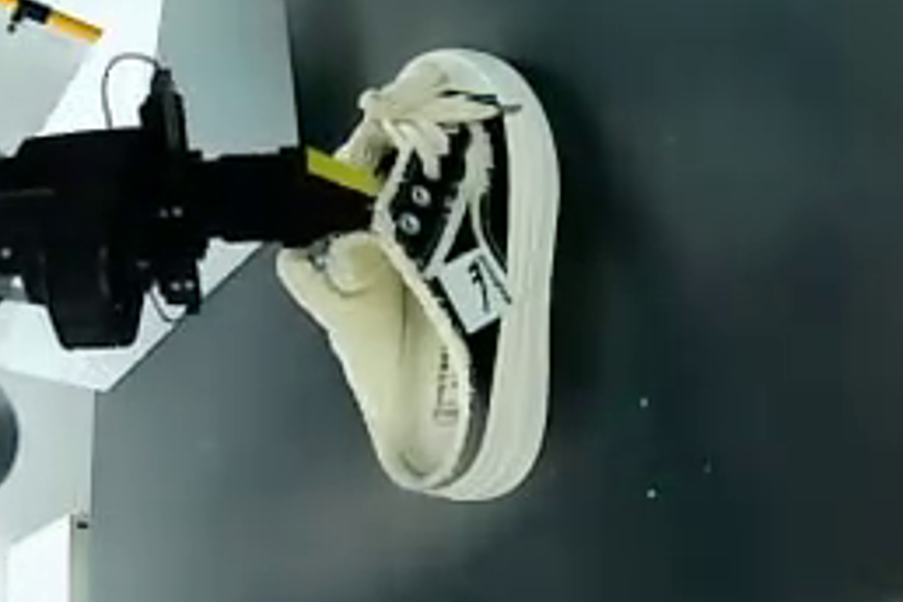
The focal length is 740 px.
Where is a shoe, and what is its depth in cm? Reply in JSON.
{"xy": [428, 302], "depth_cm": 32.6}
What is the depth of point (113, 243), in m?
0.291
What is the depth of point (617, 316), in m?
0.332
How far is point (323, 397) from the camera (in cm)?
49.3
